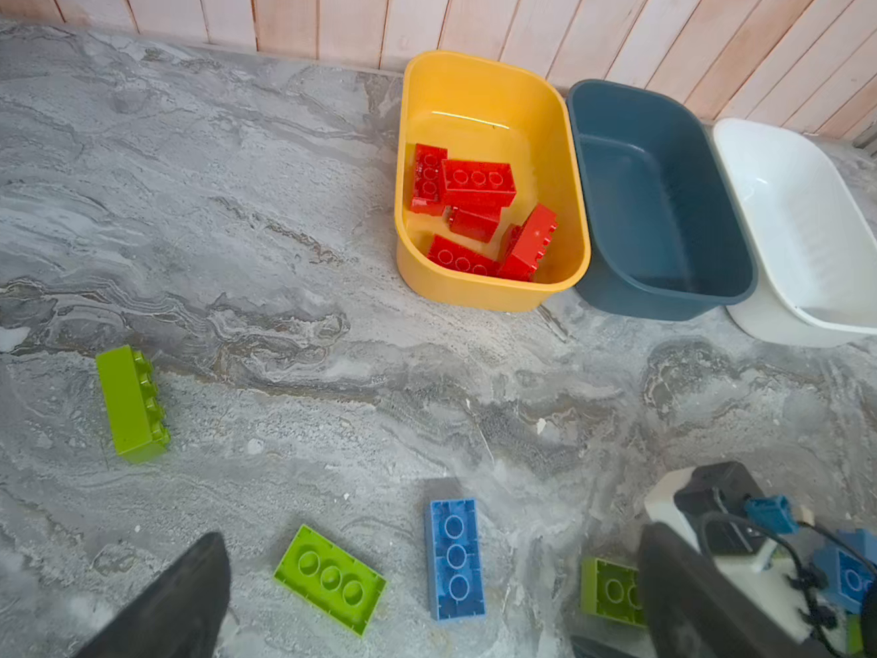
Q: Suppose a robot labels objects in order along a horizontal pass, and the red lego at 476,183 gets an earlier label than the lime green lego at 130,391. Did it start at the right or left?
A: right
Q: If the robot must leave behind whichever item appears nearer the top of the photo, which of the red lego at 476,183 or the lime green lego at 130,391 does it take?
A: the lime green lego
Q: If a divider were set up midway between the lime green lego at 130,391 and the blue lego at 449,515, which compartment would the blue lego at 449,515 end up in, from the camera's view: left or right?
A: right
